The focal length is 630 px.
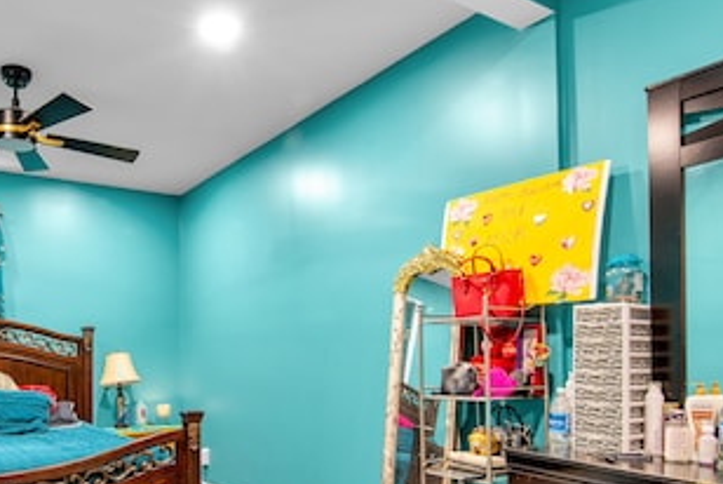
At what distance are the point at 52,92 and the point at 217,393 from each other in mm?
2578

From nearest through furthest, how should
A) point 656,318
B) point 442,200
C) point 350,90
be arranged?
point 656,318 → point 442,200 → point 350,90

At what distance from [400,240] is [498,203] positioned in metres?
0.67

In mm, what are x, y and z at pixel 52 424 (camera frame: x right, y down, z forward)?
(-2229, 1301, 4087)

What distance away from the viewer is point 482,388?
2573mm

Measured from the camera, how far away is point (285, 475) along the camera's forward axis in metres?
3.99

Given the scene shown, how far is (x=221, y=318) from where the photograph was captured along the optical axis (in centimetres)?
494

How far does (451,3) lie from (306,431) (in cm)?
247

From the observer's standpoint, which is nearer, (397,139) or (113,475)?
(113,475)

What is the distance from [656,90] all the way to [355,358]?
1.89m

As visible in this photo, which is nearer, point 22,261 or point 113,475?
point 113,475

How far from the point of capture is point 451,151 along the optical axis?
324 cm

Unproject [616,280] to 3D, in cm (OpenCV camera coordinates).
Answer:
(87, 16, 243)

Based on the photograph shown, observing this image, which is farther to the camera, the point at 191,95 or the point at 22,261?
the point at 22,261

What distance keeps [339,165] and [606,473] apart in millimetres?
2439

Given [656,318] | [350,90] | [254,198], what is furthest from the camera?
[254,198]

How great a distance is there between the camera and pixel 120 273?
209 inches

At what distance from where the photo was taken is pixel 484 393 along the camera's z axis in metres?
2.46

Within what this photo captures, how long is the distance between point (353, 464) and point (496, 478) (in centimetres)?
111

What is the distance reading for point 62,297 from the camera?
4921 mm

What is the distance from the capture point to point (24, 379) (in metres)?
4.32

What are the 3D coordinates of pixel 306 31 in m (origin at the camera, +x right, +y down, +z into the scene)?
(-0.30, -0.98, 3.19)

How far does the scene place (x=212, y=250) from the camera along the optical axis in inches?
202
